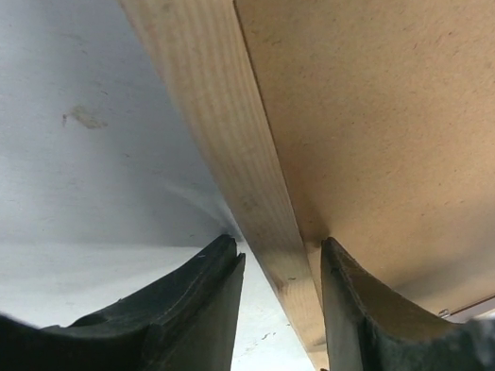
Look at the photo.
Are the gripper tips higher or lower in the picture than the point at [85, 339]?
In the picture, the gripper tips appear higher than the point at [85, 339].
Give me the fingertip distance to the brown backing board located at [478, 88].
3 in away.
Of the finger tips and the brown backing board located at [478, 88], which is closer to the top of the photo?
The brown backing board located at [478, 88] is nearer the top of the photo than the finger tips.
